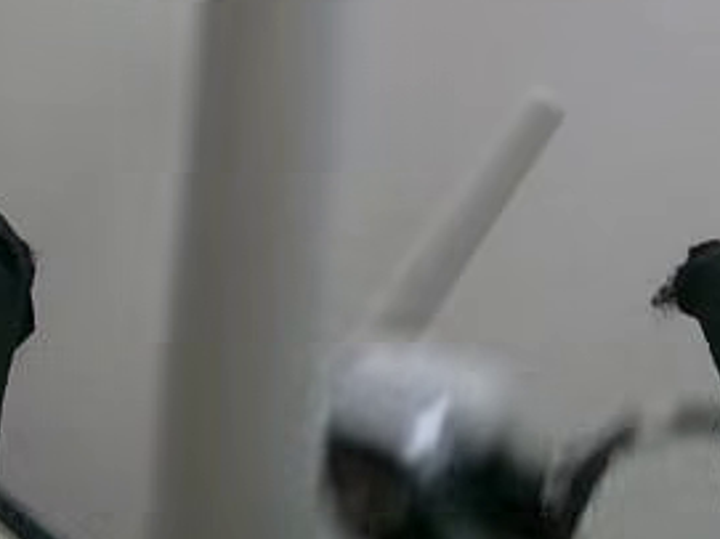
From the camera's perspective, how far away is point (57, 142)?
0.77 metres

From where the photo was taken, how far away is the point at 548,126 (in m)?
0.77

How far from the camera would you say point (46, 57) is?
771 millimetres

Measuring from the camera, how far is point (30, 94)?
2.529 feet

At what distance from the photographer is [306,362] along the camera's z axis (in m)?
0.10
